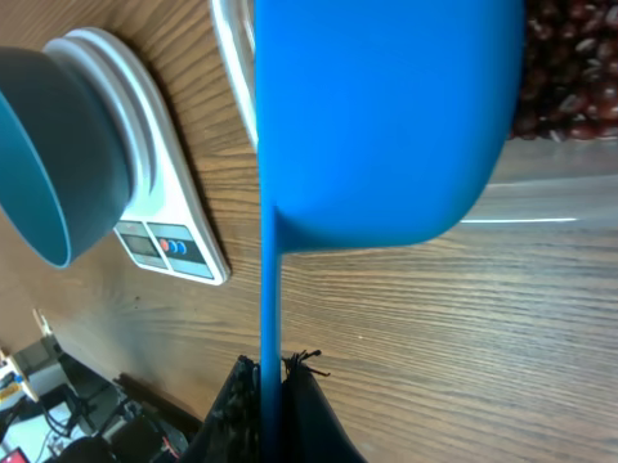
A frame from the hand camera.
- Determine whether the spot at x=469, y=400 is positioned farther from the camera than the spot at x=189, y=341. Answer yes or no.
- no
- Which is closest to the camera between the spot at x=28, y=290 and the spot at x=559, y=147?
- the spot at x=559, y=147
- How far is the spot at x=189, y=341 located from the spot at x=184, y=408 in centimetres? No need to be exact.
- about 19 cm
